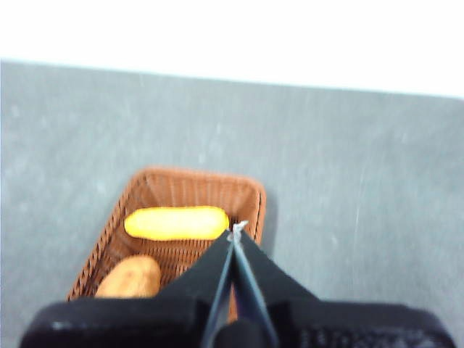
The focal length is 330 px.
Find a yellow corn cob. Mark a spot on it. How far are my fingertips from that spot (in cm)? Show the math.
Where the fingertips would meet: pixel (237, 236), depth ~ 13.4 cm
Yellow corn cob: pixel (175, 222), depth ~ 41.9 cm
Forward = object depth - fingertip depth = 41.9 - 13.4 = 28.5 cm
Right of the fingertips ~ -7.9 cm
Down from the fingertips ~ 3.8 cm
Straight-line distance = sqrt(forward**2 + right**2 + down**2) = sqrt(28.5**2 + (-7.9)**2 + 3.8**2) = 29.8 cm
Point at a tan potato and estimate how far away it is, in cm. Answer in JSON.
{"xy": [129, 277], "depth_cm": 35.1}
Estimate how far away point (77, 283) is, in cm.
35.8
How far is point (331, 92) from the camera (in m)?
0.720
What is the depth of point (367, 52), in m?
0.669
